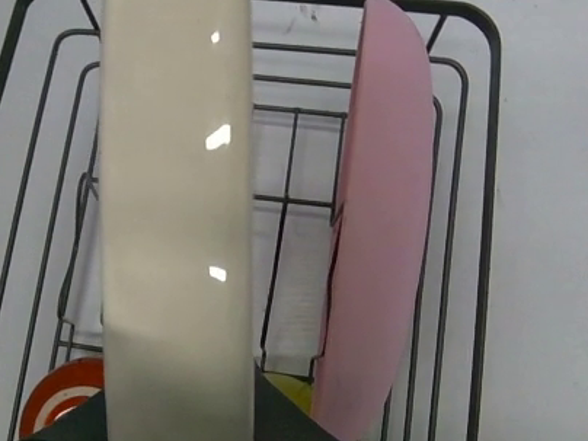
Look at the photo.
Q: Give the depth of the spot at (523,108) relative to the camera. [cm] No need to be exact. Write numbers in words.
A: forty-one centimetres
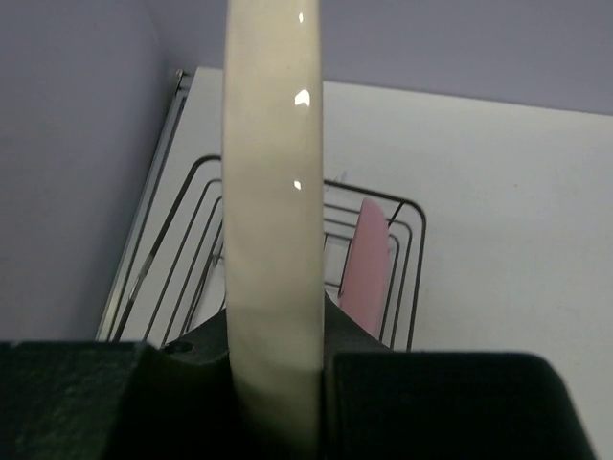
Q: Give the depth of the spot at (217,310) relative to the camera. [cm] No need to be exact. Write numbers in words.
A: forty-five centimetres
